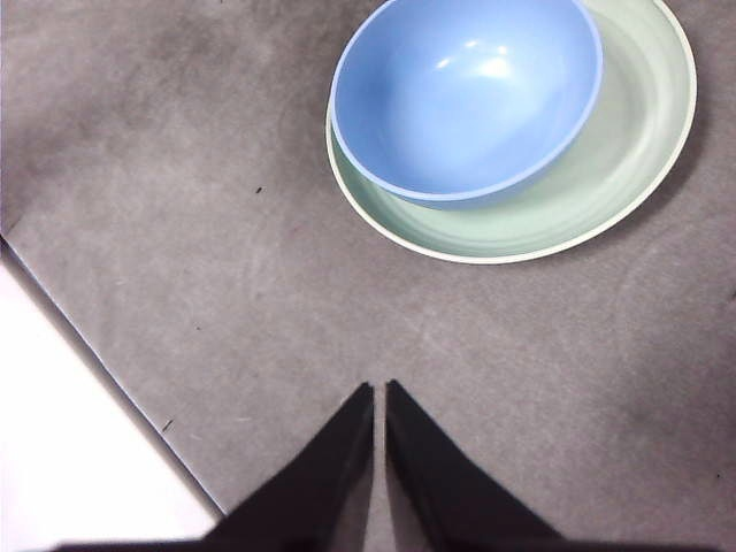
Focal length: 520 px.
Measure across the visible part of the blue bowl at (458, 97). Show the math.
Actual span ≈ 13.1 cm
Opposite edges: (330, 104), (593, 104)
Span in pixels = 593 − 330 = 263 px
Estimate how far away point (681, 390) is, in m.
0.240
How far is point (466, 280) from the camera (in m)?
0.289
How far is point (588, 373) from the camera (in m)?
0.254
